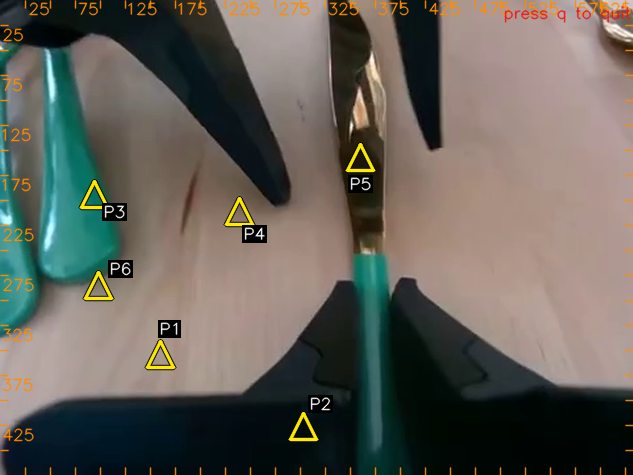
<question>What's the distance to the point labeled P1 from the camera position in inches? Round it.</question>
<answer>4 inches</answer>
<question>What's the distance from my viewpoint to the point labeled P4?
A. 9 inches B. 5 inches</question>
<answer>B. 5 inches</answer>
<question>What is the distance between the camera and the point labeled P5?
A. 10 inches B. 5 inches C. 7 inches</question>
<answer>B. 5 inches</answer>
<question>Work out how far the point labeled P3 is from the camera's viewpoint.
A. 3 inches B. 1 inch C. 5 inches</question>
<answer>C. 5 inches</answer>
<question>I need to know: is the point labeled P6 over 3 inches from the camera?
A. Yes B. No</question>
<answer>A. Yes</answer>
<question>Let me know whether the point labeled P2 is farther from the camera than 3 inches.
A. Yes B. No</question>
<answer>B. No</answer>
